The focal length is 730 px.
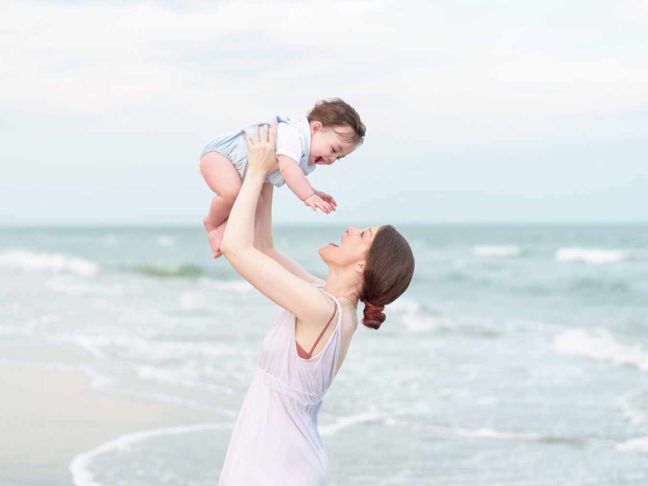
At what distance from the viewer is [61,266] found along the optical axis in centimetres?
2961

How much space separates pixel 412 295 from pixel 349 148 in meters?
16.7

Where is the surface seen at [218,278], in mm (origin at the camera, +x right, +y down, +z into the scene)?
(-3683, 1253, 25522)

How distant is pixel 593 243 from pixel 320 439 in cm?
4978

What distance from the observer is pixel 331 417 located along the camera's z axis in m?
6.92

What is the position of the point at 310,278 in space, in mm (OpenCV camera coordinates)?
(-56, 149, 3083)

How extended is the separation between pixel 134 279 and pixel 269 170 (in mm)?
22374

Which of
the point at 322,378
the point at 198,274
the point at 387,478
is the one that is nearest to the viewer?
the point at 322,378

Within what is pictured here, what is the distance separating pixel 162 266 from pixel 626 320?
20.0m

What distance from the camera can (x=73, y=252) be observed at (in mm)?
40713

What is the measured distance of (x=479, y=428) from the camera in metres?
6.81

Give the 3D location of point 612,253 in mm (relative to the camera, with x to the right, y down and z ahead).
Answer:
(14439, 547, 36812)

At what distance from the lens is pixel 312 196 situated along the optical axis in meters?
2.80

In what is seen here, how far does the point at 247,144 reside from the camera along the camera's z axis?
9.10 ft

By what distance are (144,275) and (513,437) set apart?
2146 cm

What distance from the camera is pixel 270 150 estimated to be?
2.69 metres

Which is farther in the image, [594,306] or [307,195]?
[594,306]

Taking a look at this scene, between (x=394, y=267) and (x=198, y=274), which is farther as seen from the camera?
(x=198, y=274)

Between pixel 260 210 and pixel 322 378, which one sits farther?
pixel 260 210

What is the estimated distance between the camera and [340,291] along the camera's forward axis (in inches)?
108

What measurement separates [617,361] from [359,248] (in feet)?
28.4

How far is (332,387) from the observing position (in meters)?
8.04

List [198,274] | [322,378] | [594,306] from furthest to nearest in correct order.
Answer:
[198,274], [594,306], [322,378]
